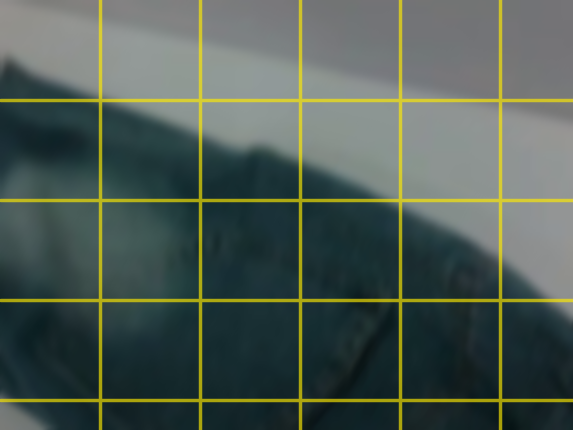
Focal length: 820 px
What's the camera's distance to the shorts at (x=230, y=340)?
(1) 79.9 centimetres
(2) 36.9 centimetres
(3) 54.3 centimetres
(2)
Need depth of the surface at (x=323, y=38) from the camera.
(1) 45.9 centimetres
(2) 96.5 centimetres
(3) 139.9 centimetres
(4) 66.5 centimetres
(1)
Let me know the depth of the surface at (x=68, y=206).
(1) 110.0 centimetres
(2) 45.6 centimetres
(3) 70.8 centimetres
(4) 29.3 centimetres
(2)
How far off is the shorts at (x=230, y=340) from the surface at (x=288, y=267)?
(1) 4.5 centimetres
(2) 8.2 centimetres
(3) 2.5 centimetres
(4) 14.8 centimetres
(1)
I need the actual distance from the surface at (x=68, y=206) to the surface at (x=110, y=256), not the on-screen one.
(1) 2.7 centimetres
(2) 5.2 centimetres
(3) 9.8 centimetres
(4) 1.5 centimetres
(2)
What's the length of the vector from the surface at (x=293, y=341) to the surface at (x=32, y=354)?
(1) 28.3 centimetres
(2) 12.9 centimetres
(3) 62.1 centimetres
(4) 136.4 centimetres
(2)
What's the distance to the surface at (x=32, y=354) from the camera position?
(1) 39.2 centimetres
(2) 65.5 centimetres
(1)
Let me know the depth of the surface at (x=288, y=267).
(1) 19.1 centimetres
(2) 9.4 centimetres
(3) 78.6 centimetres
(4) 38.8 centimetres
(4)
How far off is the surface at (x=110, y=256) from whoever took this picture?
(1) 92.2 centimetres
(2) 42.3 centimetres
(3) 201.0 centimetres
(2)
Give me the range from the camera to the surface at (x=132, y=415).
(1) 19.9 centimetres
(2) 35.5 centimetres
(2)
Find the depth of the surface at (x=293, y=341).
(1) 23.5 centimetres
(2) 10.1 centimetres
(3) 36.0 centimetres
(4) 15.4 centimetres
(3)
